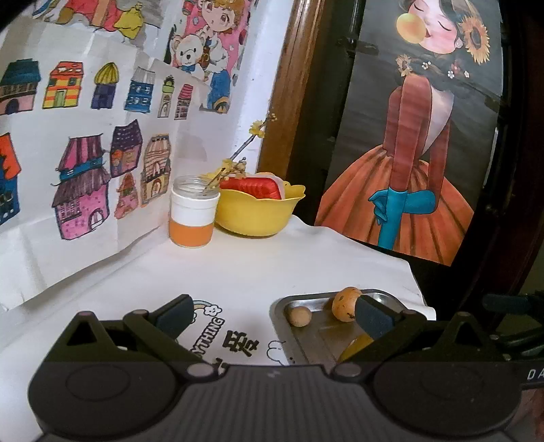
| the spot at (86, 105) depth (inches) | 6.8 |
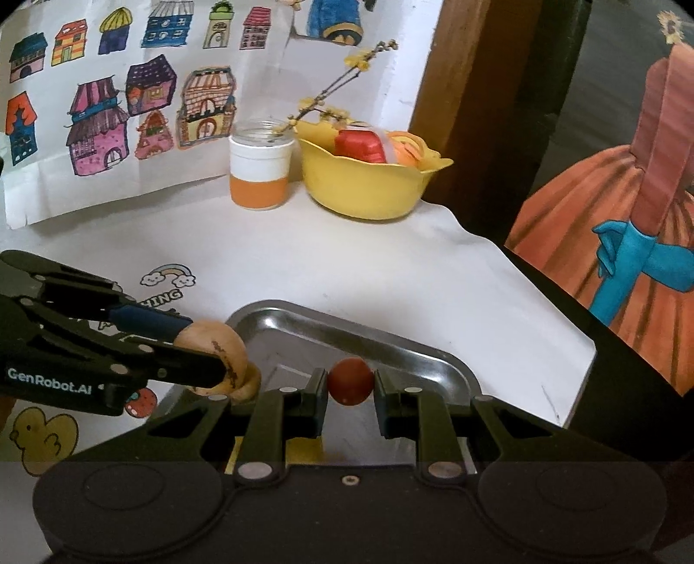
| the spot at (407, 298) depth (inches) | 12.9 |
